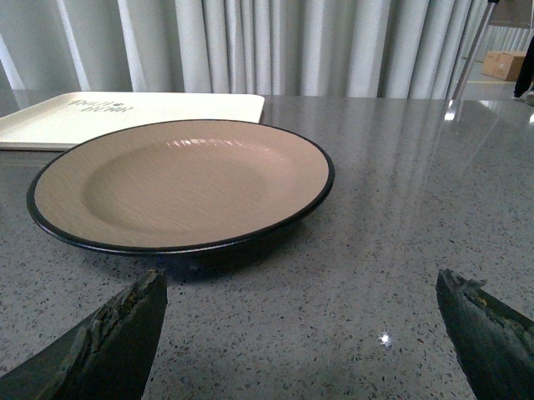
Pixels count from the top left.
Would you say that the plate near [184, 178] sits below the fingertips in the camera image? No.
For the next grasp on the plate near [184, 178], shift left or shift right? Going by the photo, left.
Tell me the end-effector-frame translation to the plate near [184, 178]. Shift 8.4 centimetres left, 6.2 centimetres down and 19.7 centimetres forward.
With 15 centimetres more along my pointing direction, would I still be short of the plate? Yes.
